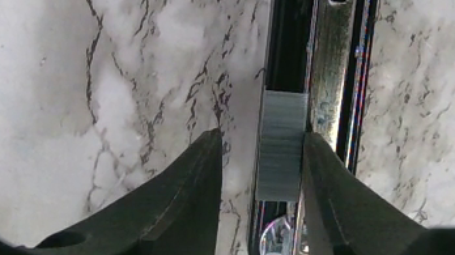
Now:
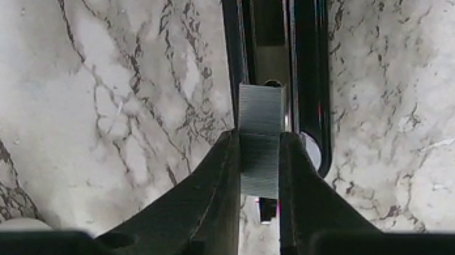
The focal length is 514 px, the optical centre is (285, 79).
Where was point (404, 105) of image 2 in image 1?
[414, 199]
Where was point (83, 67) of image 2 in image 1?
[92, 129]
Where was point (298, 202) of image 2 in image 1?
on the gripper
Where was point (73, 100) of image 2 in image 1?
[70, 165]
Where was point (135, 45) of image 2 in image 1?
[157, 110]
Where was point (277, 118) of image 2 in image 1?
moved
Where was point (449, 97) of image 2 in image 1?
out of view
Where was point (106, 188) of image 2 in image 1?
out of view
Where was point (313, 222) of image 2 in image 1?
on the gripper
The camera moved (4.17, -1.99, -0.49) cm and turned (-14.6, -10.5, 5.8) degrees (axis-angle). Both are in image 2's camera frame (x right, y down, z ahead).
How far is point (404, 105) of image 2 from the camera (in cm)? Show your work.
Match in image 1: (414, 199)
Lens distortion: small
With the camera's turn undone = (414, 199) rotated by (14.6, 10.5, -5.8) degrees = (522, 50)
Parallax in x = 522 - 404 = 118 px
Pixels from centre = 522 - 285 = 237 px
Depth = (focal length · move right - pixels from centre · move ahead) / parallax = (514 · 4.17 - 237 · (-0.49)) / 118 = (2143.38 - (-116.13)) / 118 = 2259.51 / 118 = 19.1 cm
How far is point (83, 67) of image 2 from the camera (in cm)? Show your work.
Match in image 1: (92, 129)
Lens distortion: small
With the camera's turn undone = (92, 129) rotated by (14.6, 10.5, -5.8) degrees = (193, 12)
Parallax in x = 193 - 83 = 110 px
Pixels from centre = 193 - 285 = -92 px
Depth = (focal length · move right - pixels from centre · move ahead) / parallax = (514 · 4.17 - (-92) · (-0.49)) / 110 = (2143.38 - 45.08) / 110 = 2098.3 / 110 = 19.1 cm
